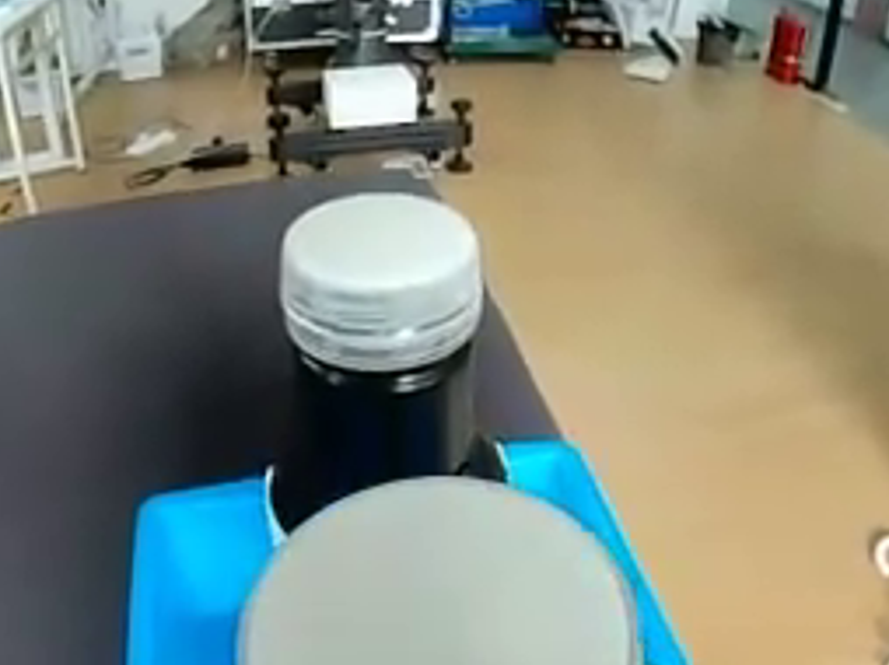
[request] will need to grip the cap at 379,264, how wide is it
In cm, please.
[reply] approx. 3.8cm
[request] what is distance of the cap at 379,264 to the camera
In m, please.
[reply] approx. 0.135m
